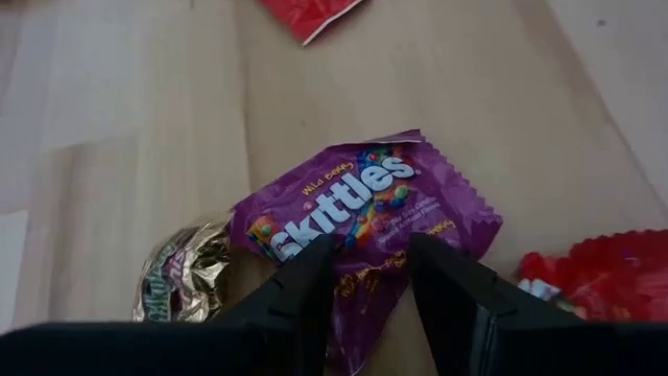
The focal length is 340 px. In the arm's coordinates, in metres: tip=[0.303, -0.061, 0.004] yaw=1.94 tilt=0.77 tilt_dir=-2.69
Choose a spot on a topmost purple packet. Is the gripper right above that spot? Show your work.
Topmost purple packet: at (379, 189)
Where the gripper would land: (367, 249)
Offset right in the picture ≈ 0.005 m
Offset up in the picture ≈ 0.019 m
Picture right, in the arm's axes = (cos(yaw), sin(yaw)) = (cos(1.94), sin(1.94)) = (-0.361, 0.933)
Picture up, in the arm's axes = (-sin(yaw), cos(yaw)) = (-0.933, -0.361)
Move = offset right × picture right + offset up × picture up = 0.005 × (-0.361, 0.933) + 0.019 × (-0.933, -0.361) = (-0.020, -0.002) m
Target = tip + move = (0.303, -0.061) + (-0.020, -0.002) = (0.283, -0.063) m
Length of the move = √((-0.020)² + (-0.002)²) = 0.02010 m
Lined up (within 0.02 m)? 0.02010 ≥ 0.02, so no
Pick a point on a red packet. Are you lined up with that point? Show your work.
Red packet: at (307, 16)
Where the gripper would land: (367, 249)
Offset right in the picture ≈ -0.022 m
Offset up in the picture ≈ 0.104 m
Picture right, in the arm's axes = (cos(yaw), sin(yaw)) = (cos(1.94), sin(1.94)) = (-0.361, 0.933)
Picture up, in the arm's axes = (-sin(yaw), cos(yaw)) = (-0.933, -0.361)
Move = offset right × picture right + offset up × picture up = -0.022 × (-0.361, 0.933) + 0.104 × (-0.933, -0.361) = (-0.089, -0.058) m
Target = tip + move = (0.303, -0.061) + (-0.089, -0.058) = (0.214, -0.119) m
Length of the move = √((-0.089)² + (-0.058)²) = 0.106 m
Lined up (within 0.02 m)? 0.106 ≥ 0.02, so no
